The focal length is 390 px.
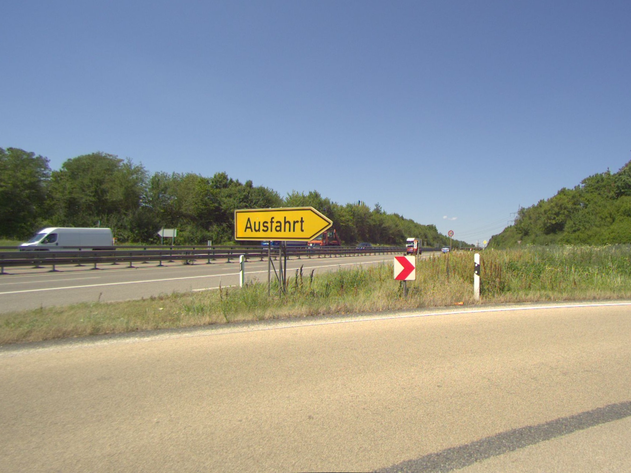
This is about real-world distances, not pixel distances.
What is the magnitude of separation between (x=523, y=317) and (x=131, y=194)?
6497 centimetres

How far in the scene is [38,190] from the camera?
196ft

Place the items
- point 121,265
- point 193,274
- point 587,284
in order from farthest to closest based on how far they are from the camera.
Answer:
point 121,265, point 193,274, point 587,284

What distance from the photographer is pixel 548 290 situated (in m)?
9.00

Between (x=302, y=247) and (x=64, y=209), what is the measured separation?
43746mm

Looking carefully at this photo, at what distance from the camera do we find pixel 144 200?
68.4 metres

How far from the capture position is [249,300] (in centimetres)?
899

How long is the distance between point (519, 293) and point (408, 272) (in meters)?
2.66

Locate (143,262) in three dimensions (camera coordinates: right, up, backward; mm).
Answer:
(-10534, -1539, -24627)

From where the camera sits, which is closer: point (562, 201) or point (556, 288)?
point (556, 288)

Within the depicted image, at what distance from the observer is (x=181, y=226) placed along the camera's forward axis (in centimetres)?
6702

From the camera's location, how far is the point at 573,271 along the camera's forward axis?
12.9 meters

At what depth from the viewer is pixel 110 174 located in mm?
69409

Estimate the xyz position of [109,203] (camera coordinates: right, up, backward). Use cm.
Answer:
(-3390, 525, -6648)

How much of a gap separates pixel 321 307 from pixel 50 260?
1770 cm

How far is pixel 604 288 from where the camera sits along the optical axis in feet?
31.4

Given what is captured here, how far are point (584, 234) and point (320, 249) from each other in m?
49.5

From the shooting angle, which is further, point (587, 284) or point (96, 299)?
point (587, 284)

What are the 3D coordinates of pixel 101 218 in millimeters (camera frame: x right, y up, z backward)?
(-33051, 2640, -62594)

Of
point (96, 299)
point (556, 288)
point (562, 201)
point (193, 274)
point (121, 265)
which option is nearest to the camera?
point (96, 299)

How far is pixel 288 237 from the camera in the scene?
30.6ft

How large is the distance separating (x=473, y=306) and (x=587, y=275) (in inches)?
311

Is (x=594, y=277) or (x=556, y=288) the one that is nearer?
(x=556, y=288)
